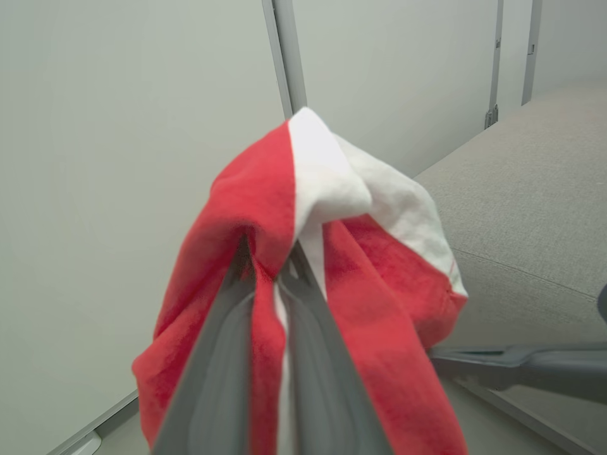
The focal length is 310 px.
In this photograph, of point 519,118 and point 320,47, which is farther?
point 519,118

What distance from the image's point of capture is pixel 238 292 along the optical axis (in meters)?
0.073

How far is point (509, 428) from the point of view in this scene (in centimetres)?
55.3

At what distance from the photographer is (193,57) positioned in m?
0.534

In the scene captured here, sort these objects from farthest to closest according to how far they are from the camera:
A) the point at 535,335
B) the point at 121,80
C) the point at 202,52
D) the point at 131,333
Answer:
the point at 131,333
the point at 202,52
the point at 121,80
the point at 535,335

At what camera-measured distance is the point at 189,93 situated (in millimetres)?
549

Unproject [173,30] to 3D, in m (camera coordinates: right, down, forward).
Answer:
(-0.223, -0.341, 0.498)

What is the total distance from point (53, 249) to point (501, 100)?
1723 mm

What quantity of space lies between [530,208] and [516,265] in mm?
111

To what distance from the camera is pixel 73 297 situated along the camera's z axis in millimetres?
514

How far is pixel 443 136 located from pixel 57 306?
1.315 meters

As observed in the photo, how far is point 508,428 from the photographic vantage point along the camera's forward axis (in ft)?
1.813

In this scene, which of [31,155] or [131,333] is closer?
[31,155]

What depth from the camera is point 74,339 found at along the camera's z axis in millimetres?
534

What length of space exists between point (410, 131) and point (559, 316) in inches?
32.27

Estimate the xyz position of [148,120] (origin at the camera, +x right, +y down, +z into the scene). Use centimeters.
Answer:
(-27.2, -19.0, 51.5)

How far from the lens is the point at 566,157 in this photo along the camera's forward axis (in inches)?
21.89

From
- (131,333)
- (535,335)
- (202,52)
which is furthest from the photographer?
(131,333)

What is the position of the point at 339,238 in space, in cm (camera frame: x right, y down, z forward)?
(1.1, 0.3, 9.7)

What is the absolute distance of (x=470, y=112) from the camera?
4.323 feet

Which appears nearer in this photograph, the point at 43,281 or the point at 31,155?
the point at 31,155

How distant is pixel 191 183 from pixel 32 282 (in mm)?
318

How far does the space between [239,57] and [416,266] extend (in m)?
0.614
